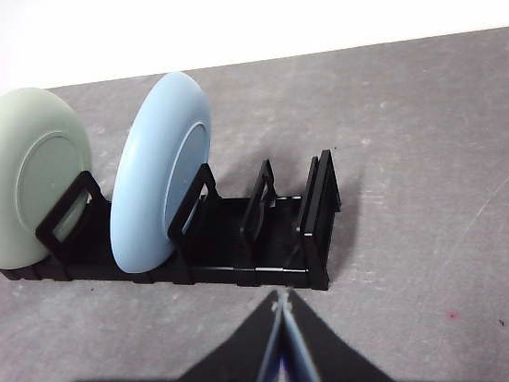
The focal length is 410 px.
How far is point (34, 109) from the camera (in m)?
0.410
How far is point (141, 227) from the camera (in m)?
0.344
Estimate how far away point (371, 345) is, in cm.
34.7
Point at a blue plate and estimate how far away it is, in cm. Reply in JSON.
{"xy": [168, 143], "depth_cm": 33.5}
